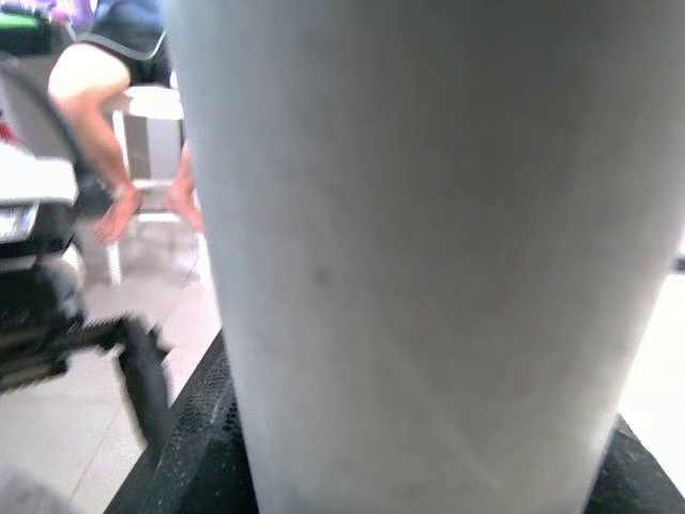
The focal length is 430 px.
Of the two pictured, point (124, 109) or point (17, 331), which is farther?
point (124, 109)

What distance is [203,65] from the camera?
0.156 feet

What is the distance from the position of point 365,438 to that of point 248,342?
0.020 m

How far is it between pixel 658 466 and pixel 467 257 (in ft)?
0.158

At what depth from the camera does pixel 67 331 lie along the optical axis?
0.575 ft

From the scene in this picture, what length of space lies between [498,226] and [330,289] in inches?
0.78

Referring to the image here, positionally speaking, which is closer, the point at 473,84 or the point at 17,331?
the point at 473,84

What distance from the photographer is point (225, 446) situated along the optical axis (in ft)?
0.204

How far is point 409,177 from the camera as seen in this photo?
0.044 meters

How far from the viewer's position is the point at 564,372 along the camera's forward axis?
0.177 feet

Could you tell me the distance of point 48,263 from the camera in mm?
153

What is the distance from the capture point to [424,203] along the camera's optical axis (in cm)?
4.5

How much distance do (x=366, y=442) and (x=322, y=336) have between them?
0.016m

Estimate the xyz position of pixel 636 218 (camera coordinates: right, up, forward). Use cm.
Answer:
(3.2, 0.4, 4.8)

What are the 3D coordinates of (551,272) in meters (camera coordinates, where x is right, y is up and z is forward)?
(0.023, -0.002, 0.048)

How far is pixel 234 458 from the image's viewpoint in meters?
0.062

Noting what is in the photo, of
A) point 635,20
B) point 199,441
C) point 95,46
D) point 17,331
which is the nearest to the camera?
point 635,20

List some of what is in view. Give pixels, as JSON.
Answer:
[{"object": "blurred seated person", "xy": [112, 64]}]
